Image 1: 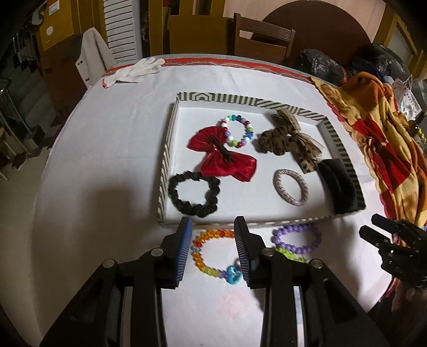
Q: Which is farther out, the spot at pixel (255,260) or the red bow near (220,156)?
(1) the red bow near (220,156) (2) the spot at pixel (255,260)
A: (1)
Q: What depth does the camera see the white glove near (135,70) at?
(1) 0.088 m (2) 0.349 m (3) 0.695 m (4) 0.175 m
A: (2)
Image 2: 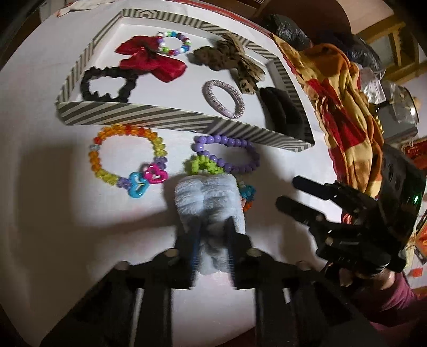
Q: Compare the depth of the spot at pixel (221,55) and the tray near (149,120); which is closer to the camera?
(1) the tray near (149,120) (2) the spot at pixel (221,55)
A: (1)
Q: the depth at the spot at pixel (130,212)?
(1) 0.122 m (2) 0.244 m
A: (1)
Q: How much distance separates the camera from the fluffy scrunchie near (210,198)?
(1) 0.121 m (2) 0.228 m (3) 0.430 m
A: (1)
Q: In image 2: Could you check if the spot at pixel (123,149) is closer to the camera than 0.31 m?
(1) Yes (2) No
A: (1)
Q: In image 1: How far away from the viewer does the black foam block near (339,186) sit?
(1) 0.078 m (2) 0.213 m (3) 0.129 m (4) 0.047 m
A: (2)
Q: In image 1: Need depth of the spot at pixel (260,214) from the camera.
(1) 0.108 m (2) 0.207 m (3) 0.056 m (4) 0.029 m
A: (2)
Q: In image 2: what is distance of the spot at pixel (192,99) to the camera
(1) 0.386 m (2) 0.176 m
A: (2)
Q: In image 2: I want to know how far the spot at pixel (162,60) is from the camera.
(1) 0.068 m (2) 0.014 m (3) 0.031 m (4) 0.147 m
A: (4)
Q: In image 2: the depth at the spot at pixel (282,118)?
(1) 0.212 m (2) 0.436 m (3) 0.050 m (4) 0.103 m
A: (1)
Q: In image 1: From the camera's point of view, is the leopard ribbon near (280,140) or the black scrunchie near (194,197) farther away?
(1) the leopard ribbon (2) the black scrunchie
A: (1)
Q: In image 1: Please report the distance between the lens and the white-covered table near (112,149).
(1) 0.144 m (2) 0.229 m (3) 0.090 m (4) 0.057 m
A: (2)
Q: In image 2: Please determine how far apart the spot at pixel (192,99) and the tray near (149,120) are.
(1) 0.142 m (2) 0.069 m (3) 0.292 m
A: (2)
